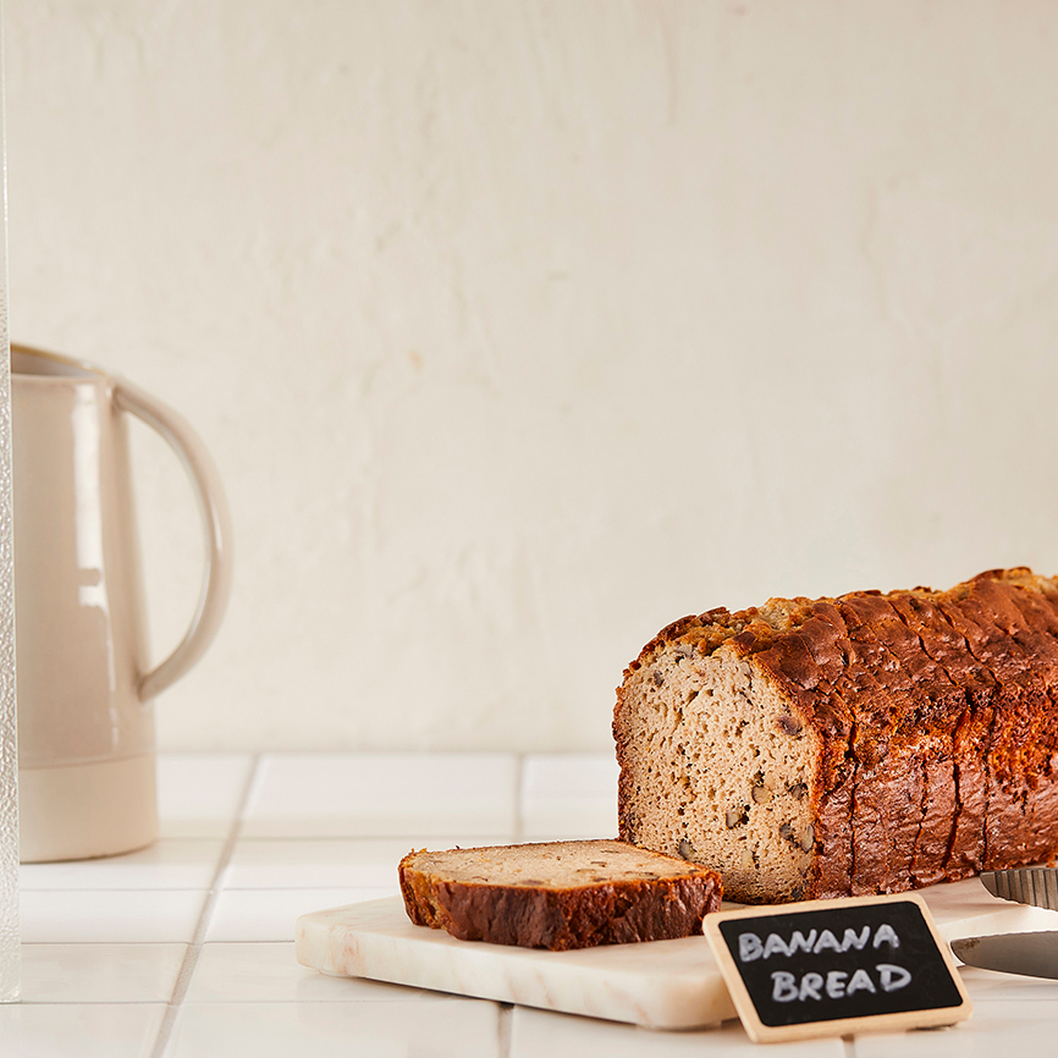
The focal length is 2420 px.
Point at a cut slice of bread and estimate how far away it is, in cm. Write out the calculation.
Pixel: (560, 896)
Opposite edges: (406, 892), (721, 899)
Size in pixels = √((721 − 406)² + (899 − 892)²) = 315 px
Actual size ≈ 10.8 cm
Depth = focal length × actual size ÷ size in pixels = 2420 × 10.8 ÷ 315 = 83.0 cm
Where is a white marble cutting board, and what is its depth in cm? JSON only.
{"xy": [699, 984], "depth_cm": 77.6}
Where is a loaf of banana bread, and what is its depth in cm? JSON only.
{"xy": [923, 734], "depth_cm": 88.7}
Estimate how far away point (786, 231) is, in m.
1.21
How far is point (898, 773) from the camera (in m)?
0.88
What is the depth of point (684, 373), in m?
1.22
